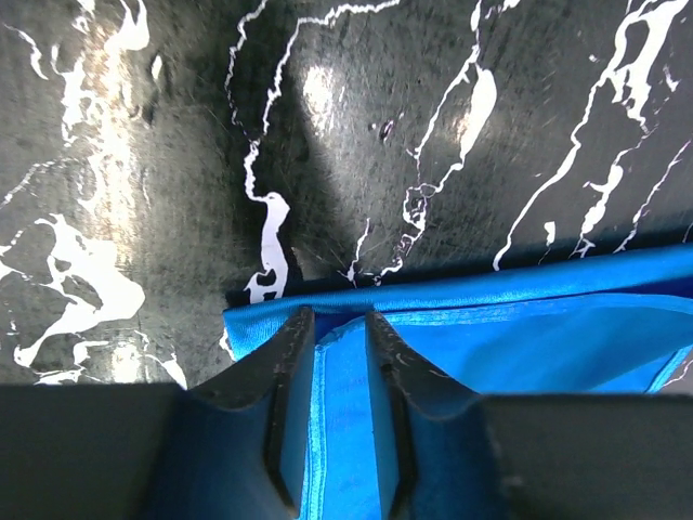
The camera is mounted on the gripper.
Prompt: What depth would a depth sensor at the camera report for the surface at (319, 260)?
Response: About 14.6 cm.

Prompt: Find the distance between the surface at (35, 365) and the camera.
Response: About 13.9 cm.

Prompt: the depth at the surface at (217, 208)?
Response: About 12.6 cm.

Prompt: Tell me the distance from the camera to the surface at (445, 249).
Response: About 15.8 cm.

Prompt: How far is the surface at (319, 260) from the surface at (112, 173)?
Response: About 6.7 cm.

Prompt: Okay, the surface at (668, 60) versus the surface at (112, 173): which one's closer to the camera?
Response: The surface at (112, 173).

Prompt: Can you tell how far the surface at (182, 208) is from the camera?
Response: About 12.3 cm.

